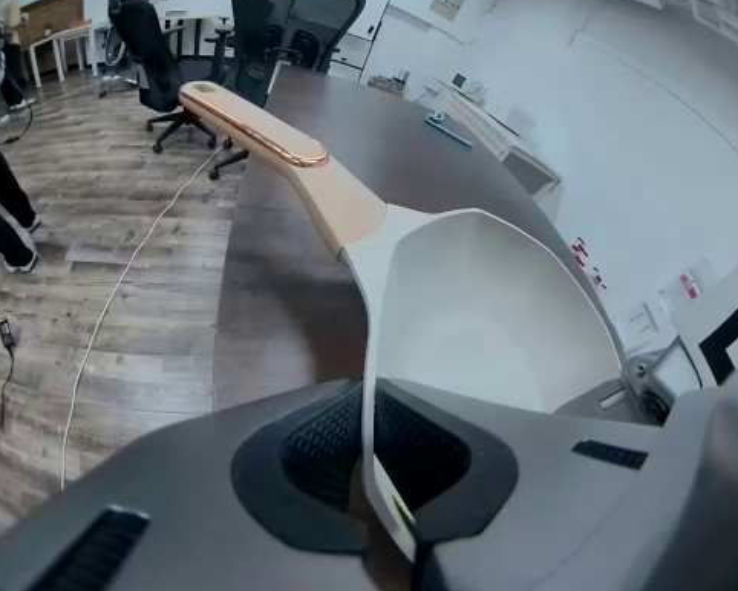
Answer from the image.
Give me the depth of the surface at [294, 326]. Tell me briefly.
Seen from the camera, the surface at [294, 326] lies at a depth of 17.9 centimeters.
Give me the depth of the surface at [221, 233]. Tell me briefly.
Seen from the camera, the surface at [221, 233] lies at a depth of 101.8 centimeters.
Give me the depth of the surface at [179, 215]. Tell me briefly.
Seen from the camera, the surface at [179, 215] lies at a depth of 96.9 centimeters.
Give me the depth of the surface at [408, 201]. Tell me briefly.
Seen from the camera, the surface at [408, 201] lies at a depth of 32.9 centimeters.
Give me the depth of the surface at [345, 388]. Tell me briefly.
Seen from the camera, the surface at [345, 388] lies at a depth of 9.9 centimeters.
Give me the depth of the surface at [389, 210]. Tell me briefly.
Seen from the camera, the surface at [389, 210] lies at a depth of 14.6 centimeters.
